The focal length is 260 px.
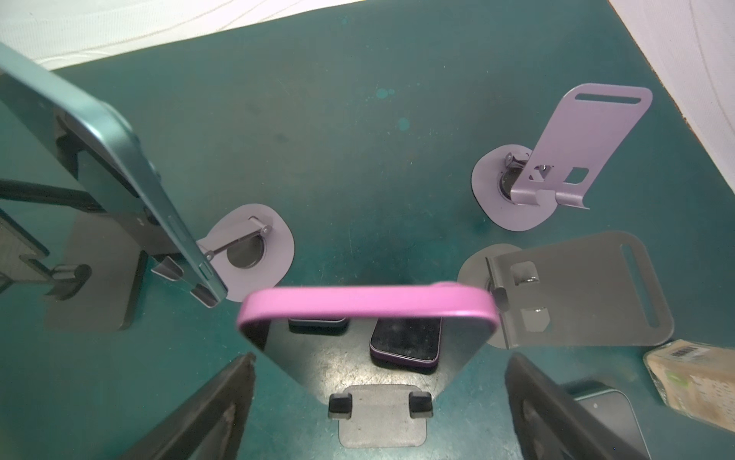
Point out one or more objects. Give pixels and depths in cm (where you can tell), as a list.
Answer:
- dark phone stand (381,414)
- pink-edged phone (368,305): 6.2 cm

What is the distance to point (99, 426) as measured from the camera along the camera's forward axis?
0.689 feet

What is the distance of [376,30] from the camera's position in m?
0.313

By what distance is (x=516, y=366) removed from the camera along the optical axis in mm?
88

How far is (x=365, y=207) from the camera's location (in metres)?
0.257

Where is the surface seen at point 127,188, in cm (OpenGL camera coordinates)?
(-9.7, 1.2, -9.8)

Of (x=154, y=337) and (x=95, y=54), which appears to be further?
(x=95, y=54)

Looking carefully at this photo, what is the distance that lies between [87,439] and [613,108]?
44.9cm

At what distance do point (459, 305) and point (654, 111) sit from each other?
382 millimetres

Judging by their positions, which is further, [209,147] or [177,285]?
[209,147]

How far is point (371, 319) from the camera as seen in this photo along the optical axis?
64mm

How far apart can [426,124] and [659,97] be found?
0.864 ft

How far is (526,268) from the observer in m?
0.176

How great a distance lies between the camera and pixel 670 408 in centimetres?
21.1

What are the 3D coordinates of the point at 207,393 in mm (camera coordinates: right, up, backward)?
(-48, -44, -71)

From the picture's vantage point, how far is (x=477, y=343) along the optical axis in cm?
7.5

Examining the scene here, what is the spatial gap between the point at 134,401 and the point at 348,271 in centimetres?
20.3

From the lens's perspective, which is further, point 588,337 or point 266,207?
point 266,207
